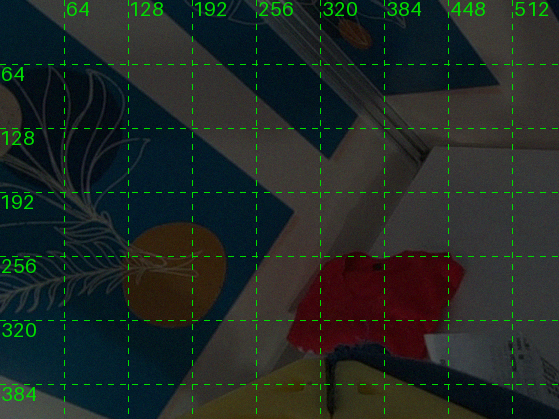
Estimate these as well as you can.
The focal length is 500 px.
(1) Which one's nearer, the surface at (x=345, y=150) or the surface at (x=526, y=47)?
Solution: The surface at (x=526, y=47)
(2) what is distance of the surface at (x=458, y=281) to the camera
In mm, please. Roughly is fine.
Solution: 649 mm
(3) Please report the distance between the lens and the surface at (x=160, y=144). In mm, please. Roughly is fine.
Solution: 728 mm
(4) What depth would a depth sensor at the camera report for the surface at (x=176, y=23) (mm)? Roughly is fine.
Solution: 715 mm
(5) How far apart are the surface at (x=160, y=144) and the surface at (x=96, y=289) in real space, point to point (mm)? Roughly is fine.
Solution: 219 mm
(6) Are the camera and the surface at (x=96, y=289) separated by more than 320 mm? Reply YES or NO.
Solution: YES
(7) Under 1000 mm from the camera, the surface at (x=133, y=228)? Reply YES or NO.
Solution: YES
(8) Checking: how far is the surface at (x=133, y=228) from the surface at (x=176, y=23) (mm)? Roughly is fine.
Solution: 296 mm
